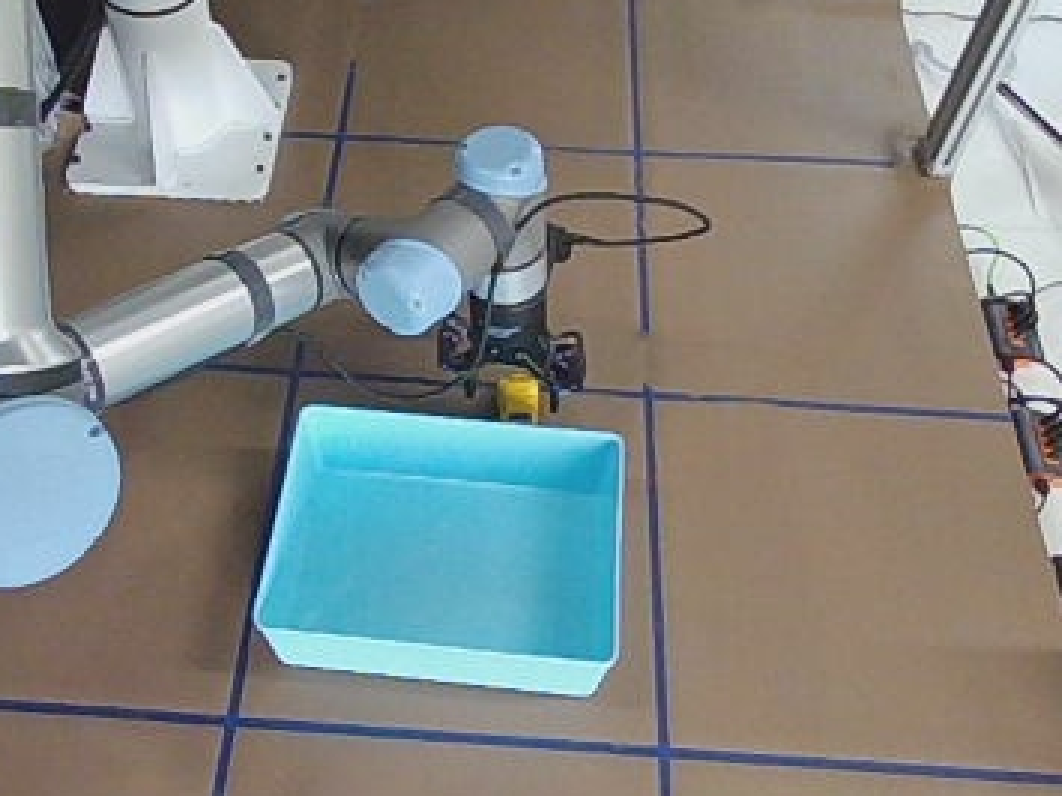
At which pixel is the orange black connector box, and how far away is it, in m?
(1012, 321), 1.382 m
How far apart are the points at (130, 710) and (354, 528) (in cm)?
27.7
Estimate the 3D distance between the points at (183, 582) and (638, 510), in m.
0.470
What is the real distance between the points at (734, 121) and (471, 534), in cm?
74.0
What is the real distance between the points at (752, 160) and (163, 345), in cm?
91.5
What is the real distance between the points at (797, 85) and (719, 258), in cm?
37.4
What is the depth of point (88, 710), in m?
1.030
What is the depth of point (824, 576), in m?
1.115
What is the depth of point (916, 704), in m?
1.033
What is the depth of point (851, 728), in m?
1.020
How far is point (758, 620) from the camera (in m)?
1.083
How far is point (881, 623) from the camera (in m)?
1.083
